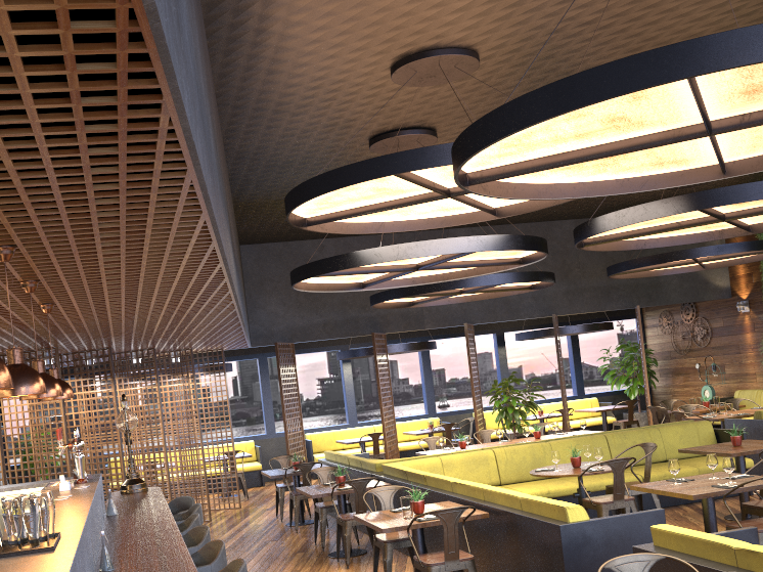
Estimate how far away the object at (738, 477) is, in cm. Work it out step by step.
Endpoints: (726, 477), (755, 476)
True size ≈ 24.8 cm
Apparent size = √((755 - 726)² + (477 - 476)²) = 29 px
Focal length ≈ 910 px
Distance = focal length · true size / apparent size = 910 · 24.8 / 29 = 778.2 cm
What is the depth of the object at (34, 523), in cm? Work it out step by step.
Endpoints: (32, 493), (37, 546)
True size ≈ 21.3 cm
Apparent size = √((37 - 32)² + (546 - 493)²) = 53 px
Distance = focal length · true size / apparent size = 910 · 21.3 / 53 = 365.7 cm
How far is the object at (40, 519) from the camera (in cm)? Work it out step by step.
Endpoints: (42, 488), (42, 540)
True size ≈ 22.2 cm
Apparent size = 540 - 488 = 52 px
Distance = focal length · true size / apparent size = 910 · 22.2 / 52 = 388.5 cm
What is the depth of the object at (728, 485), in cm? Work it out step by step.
Endpoints: (712, 484), (738, 487)
True size ≈ 20.6 cm
Apparent size = √((738 - 712)² + (487 - 484)²) = 26 px
Distance = focal length · true size / apparent size = 910 · 20.6 / 26 = 721.0 cm
